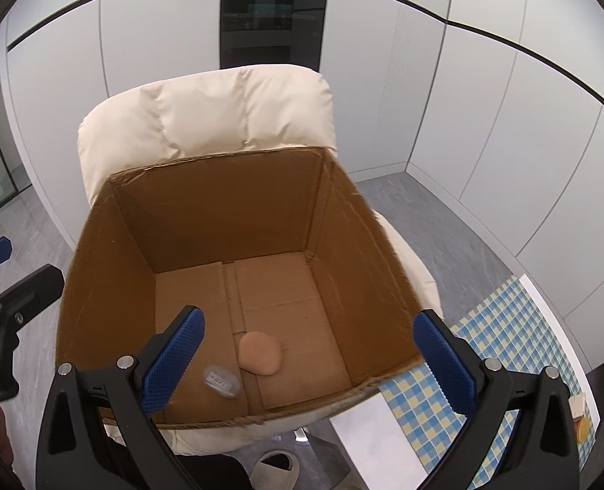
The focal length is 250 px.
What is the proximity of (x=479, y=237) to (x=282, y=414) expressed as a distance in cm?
144.6

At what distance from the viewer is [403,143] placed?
51.79 inches

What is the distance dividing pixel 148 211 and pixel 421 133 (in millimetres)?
1488

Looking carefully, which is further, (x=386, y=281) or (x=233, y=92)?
(x=233, y=92)

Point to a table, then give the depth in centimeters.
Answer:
(492,347), 30.9 centimeters

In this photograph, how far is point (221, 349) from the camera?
13.08 inches

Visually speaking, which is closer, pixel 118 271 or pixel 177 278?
pixel 118 271

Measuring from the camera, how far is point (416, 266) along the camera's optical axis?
0.33 meters

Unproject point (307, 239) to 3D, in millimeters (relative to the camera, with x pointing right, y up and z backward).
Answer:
(9, 9, -441)

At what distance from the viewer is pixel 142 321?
0.979ft

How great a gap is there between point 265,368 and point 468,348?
0.988ft

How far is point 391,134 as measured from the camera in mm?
1218

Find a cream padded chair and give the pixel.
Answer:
(208, 111)

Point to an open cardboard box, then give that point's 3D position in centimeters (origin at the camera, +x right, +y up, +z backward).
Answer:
(101,289), at (-21.9, -5.1, -20.6)

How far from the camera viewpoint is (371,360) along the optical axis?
0.27 m

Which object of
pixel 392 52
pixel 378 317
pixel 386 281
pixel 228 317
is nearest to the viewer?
pixel 386 281

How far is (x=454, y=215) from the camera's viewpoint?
1.25 meters

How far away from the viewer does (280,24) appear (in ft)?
1.91

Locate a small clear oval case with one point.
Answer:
(221, 381)

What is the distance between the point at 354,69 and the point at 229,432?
1175 millimetres

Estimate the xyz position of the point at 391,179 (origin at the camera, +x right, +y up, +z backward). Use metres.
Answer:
(0.547, 0.398, -1.428)
